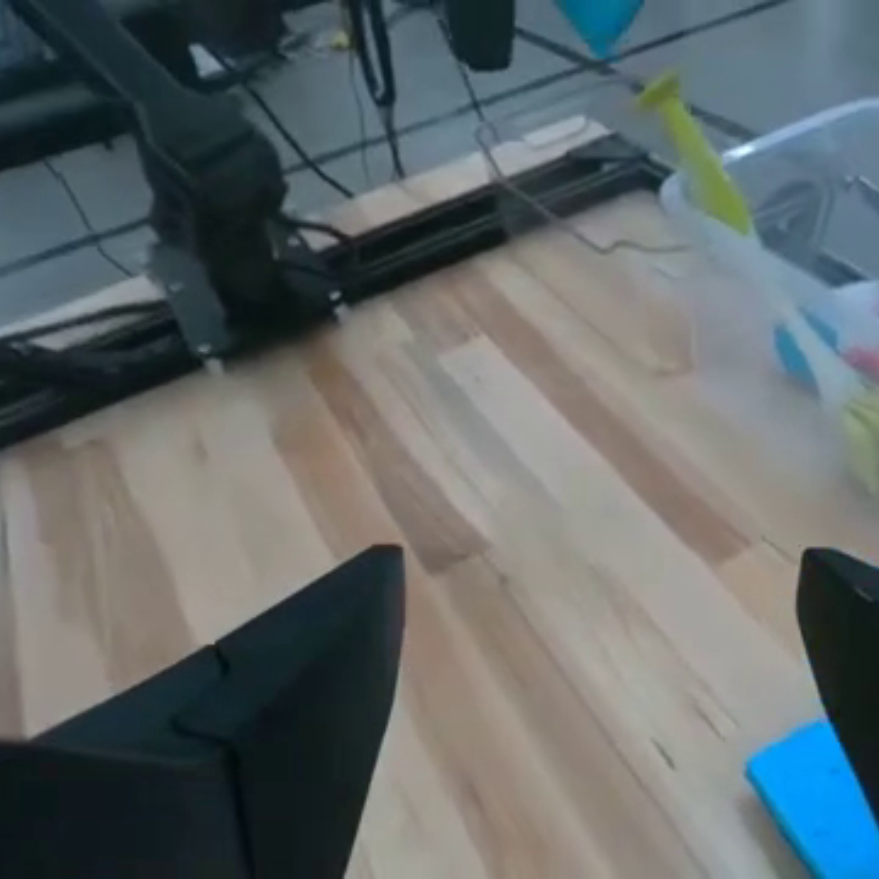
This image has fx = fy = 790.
What side-to-side motion aligns the claw with the blue sponge @ (x=802, y=772)? Report lengths in cm. 10.1 cm to the right
9 cm forward along the gripper axis — would that still leave it short of the blue sponge @ (x=802, y=772)? Yes
